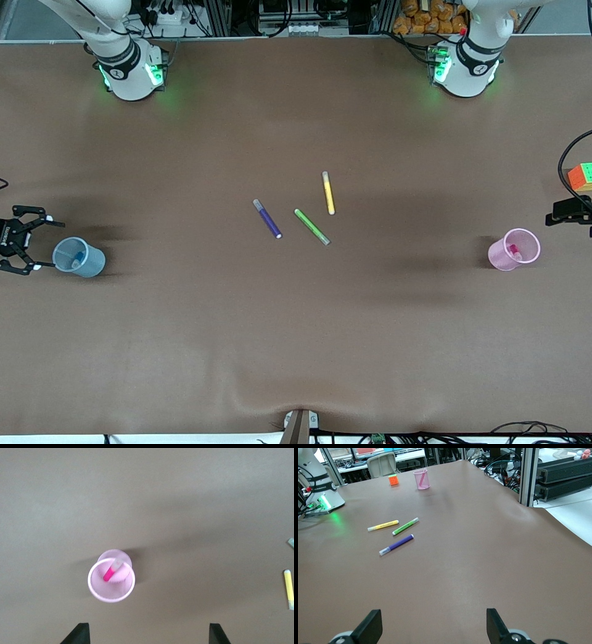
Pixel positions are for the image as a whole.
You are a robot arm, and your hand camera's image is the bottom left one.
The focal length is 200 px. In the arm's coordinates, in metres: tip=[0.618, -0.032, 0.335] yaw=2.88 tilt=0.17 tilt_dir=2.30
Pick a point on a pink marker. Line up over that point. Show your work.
Pink marker: pixel (113, 571)
Going straight down, the gripper lands at: (138, 559)
Error right in the picture ≈ -0.054 m
Error up in the picture ≈ -0.006 m
Picture right, in the arm's axes = (cos(yaw), sin(yaw)) = (cos(2.88), sin(2.88)) = (-0.966, 0.259)
Picture up, in the arm's axes = (-sin(yaw), cos(yaw)) = (-0.259, -0.966)
Move = error right × picture right + error up × picture up = -0.054 × (-0.966, 0.259) + (-0.006) × (-0.259, -0.966) = (0.054, -0.008) m
New position = tip + move = (0.618, -0.032) + (0.054, -0.008) = (0.672, -0.040) m
Length of the move = √(0.054² + (-0.008)²) = 0.055 m
Lined up to begin with (within 0.02 m)? 0.055 ≥ 0.02, so no
